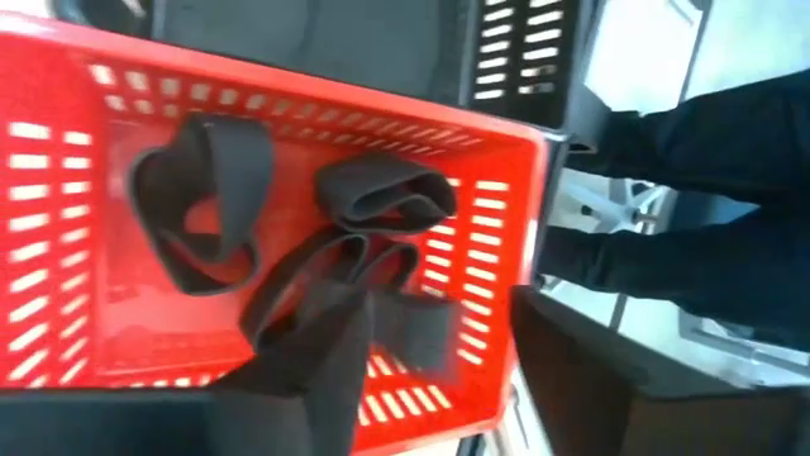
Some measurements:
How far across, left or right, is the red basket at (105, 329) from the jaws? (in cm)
left by 11.2 cm
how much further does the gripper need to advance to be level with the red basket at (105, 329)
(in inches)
0.8 in
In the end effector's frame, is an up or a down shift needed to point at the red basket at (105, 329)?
down
